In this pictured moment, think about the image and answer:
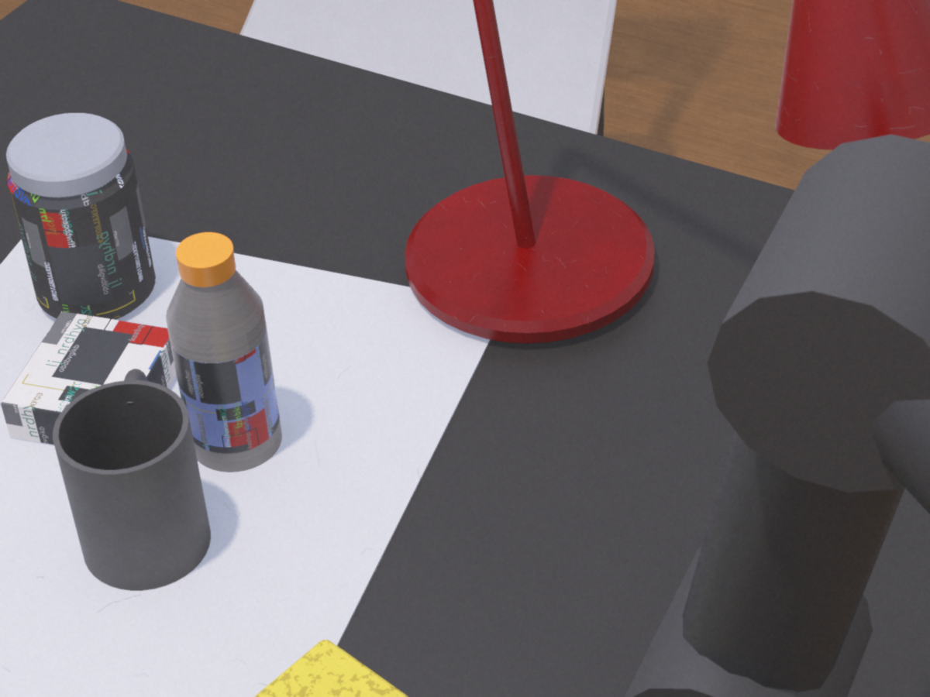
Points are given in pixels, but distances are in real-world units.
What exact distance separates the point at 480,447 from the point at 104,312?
25.5 cm

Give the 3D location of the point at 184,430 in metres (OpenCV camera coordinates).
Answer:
(-0.143, 0.042, 0.939)

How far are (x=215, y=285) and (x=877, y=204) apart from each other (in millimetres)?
438

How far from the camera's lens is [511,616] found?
3.135ft

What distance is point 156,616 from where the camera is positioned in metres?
0.962

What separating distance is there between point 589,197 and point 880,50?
0.407 m

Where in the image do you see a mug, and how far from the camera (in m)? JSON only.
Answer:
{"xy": [140, 503], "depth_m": 0.934}

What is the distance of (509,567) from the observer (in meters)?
0.981

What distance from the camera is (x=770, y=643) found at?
0.727 m

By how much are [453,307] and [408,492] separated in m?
0.141

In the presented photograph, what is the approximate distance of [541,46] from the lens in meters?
2.148

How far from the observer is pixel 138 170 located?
1.264 metres

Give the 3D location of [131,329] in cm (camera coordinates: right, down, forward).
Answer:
(-19.8, -1.1, 109.2)

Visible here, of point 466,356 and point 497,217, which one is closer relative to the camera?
point 466,356

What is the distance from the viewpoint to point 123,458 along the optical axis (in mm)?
1001

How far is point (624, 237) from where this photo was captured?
1.157m

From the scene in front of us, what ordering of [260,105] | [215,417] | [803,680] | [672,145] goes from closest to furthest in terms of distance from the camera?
[803,680], [215,417], [260,105], [672,145]
